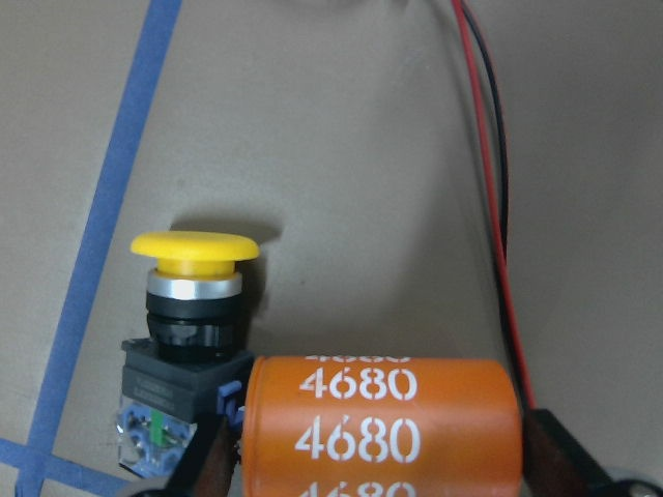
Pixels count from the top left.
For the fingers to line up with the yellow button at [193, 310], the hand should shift 5 centimeters left.
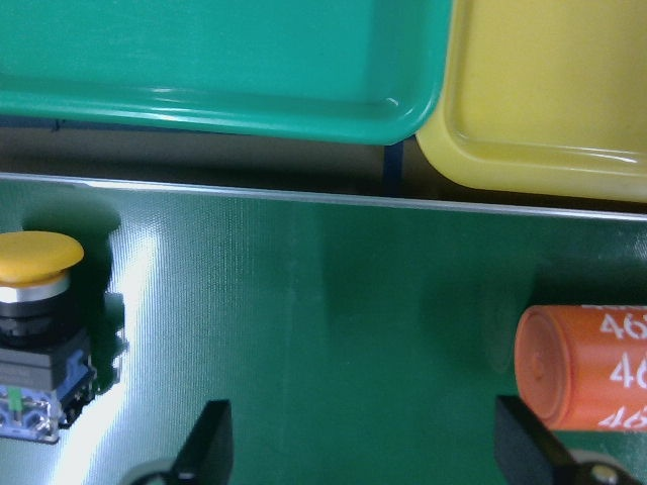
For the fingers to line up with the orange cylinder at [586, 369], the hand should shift 8 centimeters right.
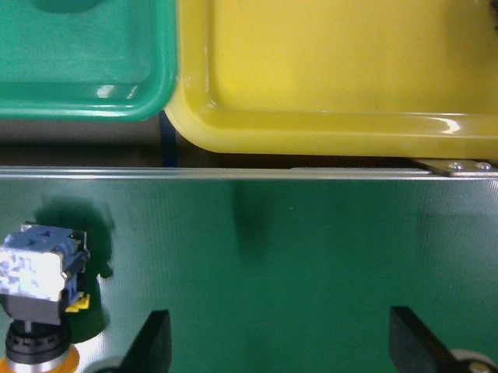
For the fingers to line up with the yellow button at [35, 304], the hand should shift 11 centimeters left.
